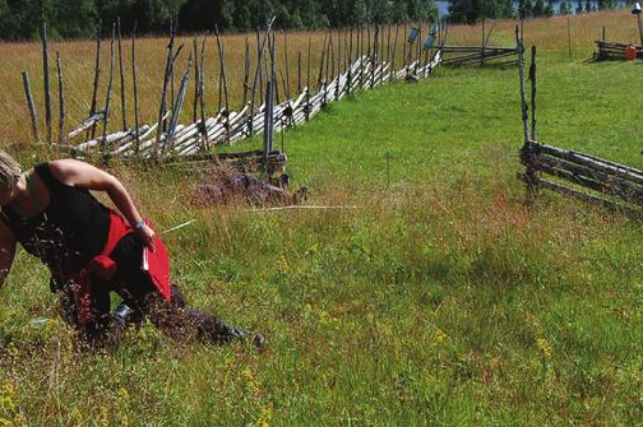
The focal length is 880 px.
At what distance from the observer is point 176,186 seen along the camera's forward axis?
9.71m

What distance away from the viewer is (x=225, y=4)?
155ft

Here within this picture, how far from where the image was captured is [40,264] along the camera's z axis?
6.47 metres

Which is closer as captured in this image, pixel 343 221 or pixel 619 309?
pixel 619 309

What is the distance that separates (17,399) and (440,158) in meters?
11.2

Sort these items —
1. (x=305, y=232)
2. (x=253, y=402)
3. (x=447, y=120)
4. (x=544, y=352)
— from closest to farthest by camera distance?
1. (x=253, y=402)
2. (x=544, y=352)
3. (x=305, y=232)
4. (x=447, y=120)

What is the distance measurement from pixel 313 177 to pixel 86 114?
18.4 feet

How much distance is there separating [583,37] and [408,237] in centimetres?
3671

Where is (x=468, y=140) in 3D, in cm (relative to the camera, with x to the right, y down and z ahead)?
(272, -133, 1644)

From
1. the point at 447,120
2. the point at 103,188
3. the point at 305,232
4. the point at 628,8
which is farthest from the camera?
the point at 628,8

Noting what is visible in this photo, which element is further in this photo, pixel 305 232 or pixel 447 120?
pixel 447 120

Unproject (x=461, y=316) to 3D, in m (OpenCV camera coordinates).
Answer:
(0.95, 0.70, 5.97)

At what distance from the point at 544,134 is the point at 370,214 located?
9404 mm

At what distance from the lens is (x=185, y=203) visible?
8.94 m

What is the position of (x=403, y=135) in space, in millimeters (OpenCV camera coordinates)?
(1620, -1525, 17533)

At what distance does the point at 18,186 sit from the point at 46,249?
0.38m

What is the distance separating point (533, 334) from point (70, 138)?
847 cm

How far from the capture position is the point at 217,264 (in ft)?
23.6

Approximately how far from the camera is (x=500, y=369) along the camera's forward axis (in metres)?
5.12

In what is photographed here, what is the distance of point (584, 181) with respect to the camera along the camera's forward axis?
10.1 meters

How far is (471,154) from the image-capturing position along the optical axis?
14477 millimetres

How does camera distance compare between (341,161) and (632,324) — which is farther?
(341,161)

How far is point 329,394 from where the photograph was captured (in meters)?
4.13
